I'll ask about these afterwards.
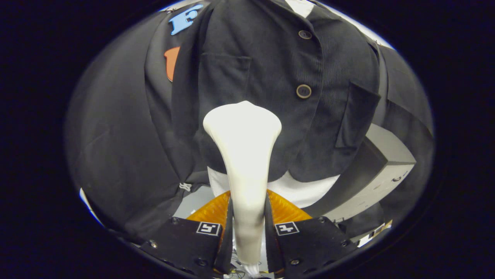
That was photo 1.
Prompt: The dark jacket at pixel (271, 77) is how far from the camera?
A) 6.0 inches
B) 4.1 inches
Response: A

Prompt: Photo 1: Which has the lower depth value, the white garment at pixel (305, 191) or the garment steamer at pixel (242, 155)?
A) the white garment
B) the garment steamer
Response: B

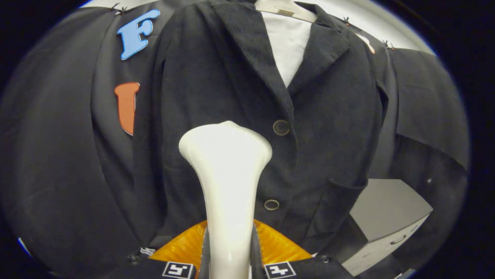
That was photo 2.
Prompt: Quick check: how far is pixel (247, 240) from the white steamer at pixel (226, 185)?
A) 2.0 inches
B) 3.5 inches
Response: A

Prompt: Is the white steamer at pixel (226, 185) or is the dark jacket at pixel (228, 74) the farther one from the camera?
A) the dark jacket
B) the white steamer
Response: A

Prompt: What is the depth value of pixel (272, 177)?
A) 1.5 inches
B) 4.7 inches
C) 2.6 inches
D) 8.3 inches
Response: D

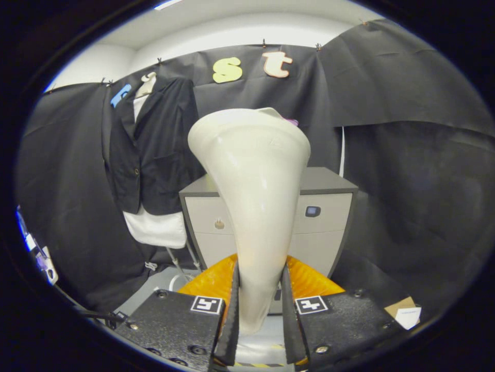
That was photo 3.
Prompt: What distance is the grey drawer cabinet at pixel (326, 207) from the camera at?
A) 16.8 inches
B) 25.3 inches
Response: A

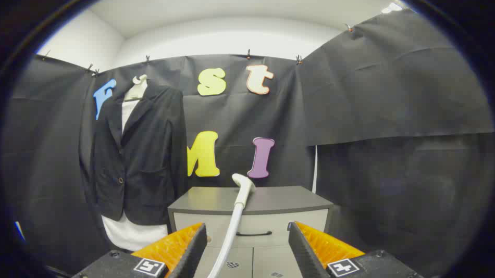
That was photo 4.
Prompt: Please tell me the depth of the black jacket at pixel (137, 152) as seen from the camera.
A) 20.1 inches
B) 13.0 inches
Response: A

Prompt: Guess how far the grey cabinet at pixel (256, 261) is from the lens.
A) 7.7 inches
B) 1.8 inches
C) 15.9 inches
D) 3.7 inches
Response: C

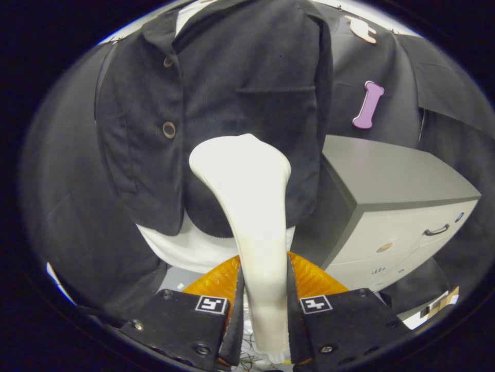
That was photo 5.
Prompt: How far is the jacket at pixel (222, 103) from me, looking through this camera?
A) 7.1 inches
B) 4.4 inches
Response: A

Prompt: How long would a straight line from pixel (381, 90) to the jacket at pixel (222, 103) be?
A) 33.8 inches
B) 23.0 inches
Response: A

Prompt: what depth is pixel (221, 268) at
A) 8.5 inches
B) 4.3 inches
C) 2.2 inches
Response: B

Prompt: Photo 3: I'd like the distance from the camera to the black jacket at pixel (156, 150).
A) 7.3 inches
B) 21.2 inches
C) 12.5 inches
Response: B

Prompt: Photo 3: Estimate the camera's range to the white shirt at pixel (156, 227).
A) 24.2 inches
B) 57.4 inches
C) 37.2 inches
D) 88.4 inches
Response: A

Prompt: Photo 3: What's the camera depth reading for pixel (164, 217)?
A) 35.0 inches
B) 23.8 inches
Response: B

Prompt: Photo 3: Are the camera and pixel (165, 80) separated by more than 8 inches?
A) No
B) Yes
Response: B

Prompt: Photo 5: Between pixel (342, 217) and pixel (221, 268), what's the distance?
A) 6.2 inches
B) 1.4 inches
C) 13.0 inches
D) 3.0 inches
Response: A

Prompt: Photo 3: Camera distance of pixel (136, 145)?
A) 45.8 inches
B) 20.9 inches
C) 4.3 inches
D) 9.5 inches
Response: B

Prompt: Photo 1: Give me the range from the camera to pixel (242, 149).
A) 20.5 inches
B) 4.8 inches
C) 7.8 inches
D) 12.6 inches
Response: B

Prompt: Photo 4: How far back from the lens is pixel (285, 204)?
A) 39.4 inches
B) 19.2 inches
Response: B

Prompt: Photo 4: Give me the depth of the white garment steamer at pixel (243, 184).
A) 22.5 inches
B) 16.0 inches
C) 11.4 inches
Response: A

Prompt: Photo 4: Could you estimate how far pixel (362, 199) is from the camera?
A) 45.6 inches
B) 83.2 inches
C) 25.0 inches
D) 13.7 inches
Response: C

